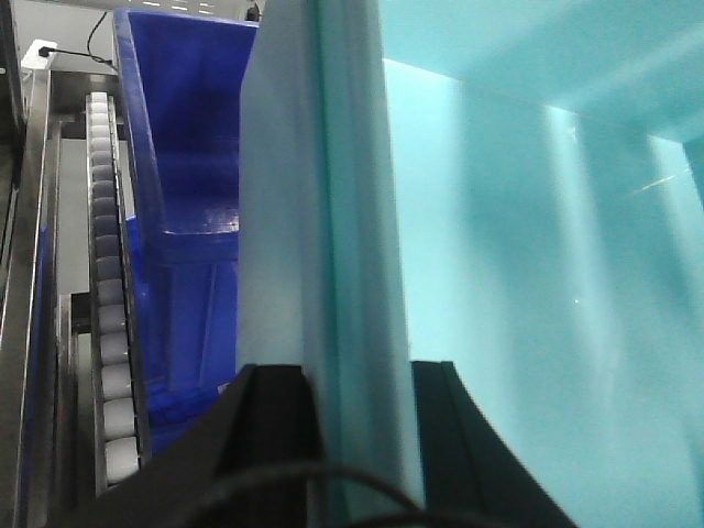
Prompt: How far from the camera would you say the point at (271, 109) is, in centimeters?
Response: 17.3 cm

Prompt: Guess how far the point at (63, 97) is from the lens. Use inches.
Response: 30.1 in

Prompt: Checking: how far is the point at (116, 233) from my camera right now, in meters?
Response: 0.604 m

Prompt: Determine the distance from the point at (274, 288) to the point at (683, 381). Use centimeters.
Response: 22.0 cm

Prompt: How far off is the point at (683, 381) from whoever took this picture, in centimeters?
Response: 26.3 cm

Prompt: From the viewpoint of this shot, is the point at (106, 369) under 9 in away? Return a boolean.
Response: false

